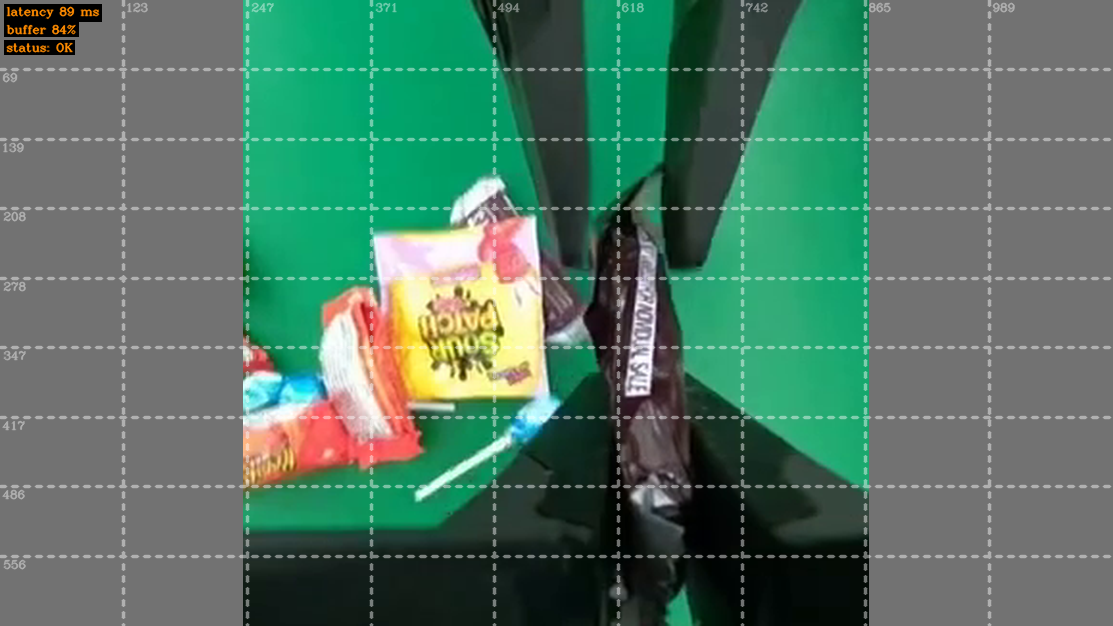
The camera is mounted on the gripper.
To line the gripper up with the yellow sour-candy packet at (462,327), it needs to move 2 inches left.
